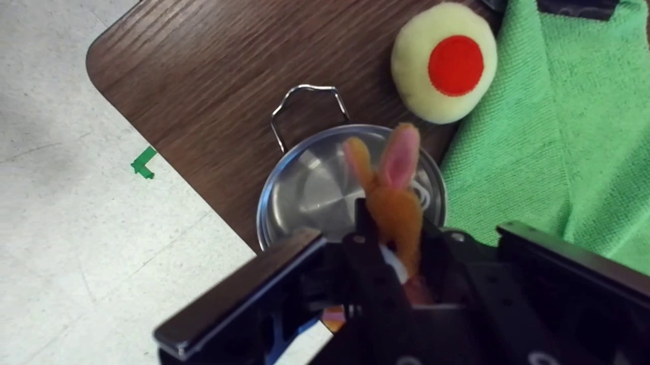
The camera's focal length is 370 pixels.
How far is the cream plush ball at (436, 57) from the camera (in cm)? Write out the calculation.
Physical span ≈ 5.0 cm
Edges: (400, 30), (484, 92)
Span in pixels = sqrt((484 - 400)^2 + (92 - 30)^2) = 104 px
Distance from the camera = focal length * physical span / span in pixels = 370 * 5.0 / 104 = 17.8 cm
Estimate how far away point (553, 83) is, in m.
0.201
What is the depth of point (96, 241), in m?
0.963
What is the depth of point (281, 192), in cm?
20.3
